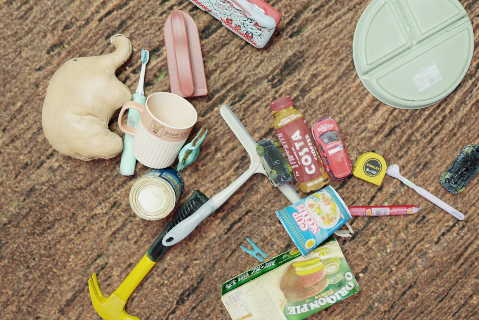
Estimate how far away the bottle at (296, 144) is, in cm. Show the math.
Edge pixels: (279, 98), (317, 189)
Real span ≈ 18.0 cm
Apparent span = √((317 - 279)² + (189 - 98)²) = 99 px
Focal length ≈ 410 px
Depth = focal length · real span / apparent span = 410 · 18.0 / 99 = 74.5 cm
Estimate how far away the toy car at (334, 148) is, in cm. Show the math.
Edge pixels: (321, 118), (342, 179)
Real span ≈ 11.9 cm
Apparent span = √((342 - 321)² + (179 - 118)²) = 65 px
Depth = focal length · real span / apparent span = 410 · 11.9 / 65 = 75.1 cm
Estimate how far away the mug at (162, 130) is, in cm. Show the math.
Edge pixels: (117, 121), (196, 121)
Real span ≈ 13.2 cm
Apparent span = 196 - 117 = 79 px
Depth = focal length · real span / apparent span = 410 · 13.2 / 79 = 68.5 cm
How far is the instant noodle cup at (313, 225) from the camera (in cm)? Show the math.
Edge pixels: (289, 235), (343, 200)
Real span ≈ 11.5 cm
Apparent span = √((343 - 289)² + (235 - 200)²) = 64 px
Depth = focal length · real span / apparent span = 410 · 11.5 / 64 = 73.7 cm
